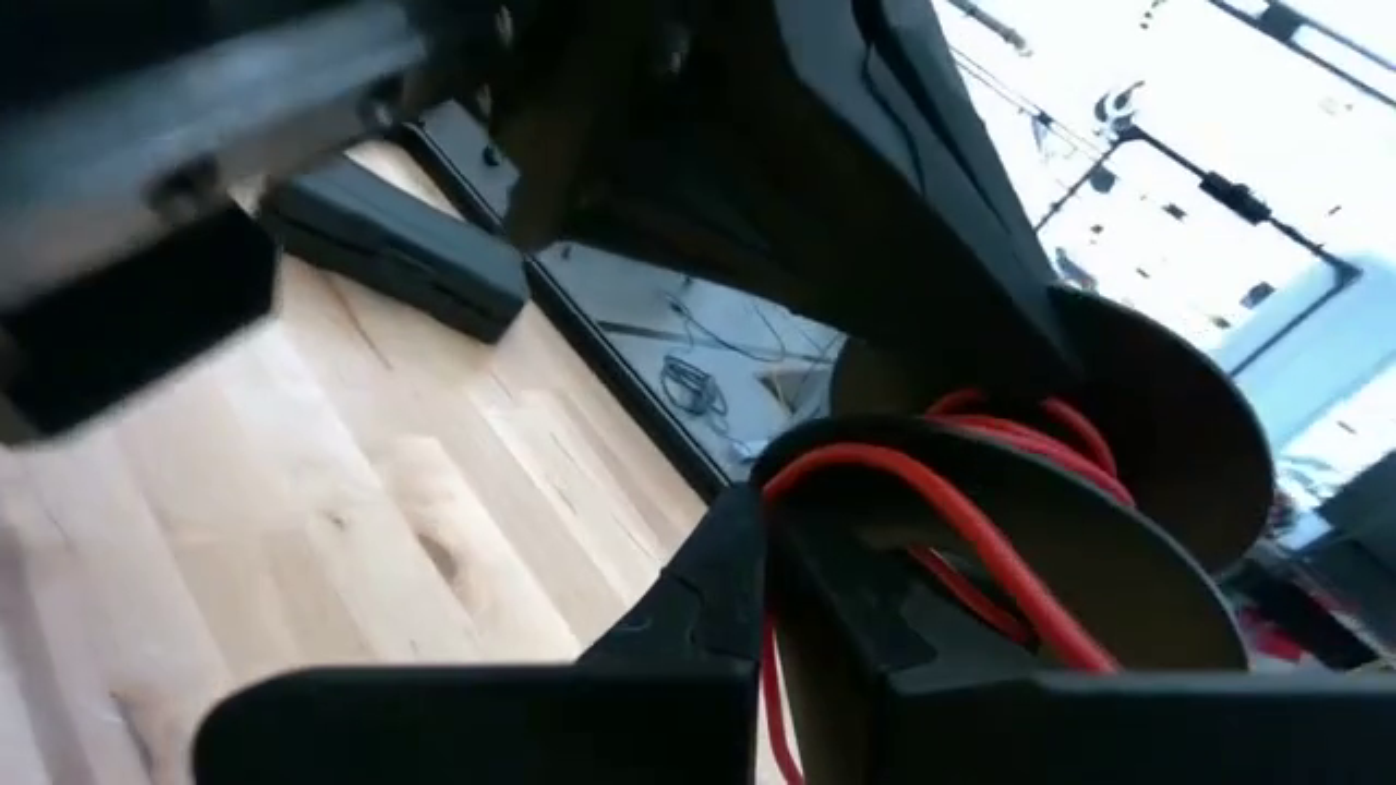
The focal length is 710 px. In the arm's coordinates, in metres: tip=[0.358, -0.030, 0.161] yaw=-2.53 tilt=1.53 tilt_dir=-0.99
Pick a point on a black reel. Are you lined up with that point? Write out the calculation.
Black reel: pixel (1170, 426)
Going straight down, the gripper lands at: (769, 516)
Error right in the picture ≈ 0.037 m
Error up in the picture ≈ -0.004 m
Picture right, in the arm's axes = (cos(yaw), sin(yaw)) = (cos(-2.53), sin(-2.53)) = (-0.819, -0.574)
Picture up, in the arm's axes = (-sin(yaw), cos(yaw)) = (0.574, -0.819)
Move = error right * picture right + error up * picture up = 0.037 * (-0.819, -0.574) + (-0.004) * (0.574, -0.819) = (-0.033, -0.018) m
Target = tip + move = (0.358, -0.030) + (-0.033, -0.018) = (0.325, -0.048) m
Length of the move = sqrt((-0.033)^2 + (-0.018)^2) = 0.038 m
Lined up (within 0.02 m)? 0.038 >= 0.02, so no
